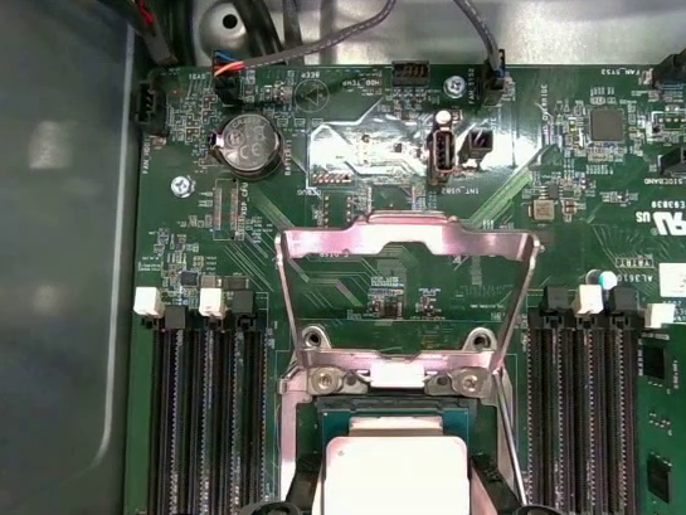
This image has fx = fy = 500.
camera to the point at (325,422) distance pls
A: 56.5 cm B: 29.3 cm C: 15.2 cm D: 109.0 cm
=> C: 15.2 cm
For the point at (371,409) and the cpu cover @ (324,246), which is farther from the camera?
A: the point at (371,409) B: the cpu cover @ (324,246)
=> A: the point at (371,409)
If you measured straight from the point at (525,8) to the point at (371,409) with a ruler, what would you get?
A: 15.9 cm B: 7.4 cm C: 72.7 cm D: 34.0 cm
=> A: 15.9 cm
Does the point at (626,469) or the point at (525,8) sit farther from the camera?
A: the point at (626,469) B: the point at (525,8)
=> B: the point at (525,8)
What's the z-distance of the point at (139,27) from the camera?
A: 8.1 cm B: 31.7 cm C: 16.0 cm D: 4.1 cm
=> C: 16.0 cm
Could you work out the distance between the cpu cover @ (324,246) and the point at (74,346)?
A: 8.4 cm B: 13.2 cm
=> A: 8.4 cm
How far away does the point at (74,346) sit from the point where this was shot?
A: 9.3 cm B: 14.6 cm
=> B: 14.6 cm
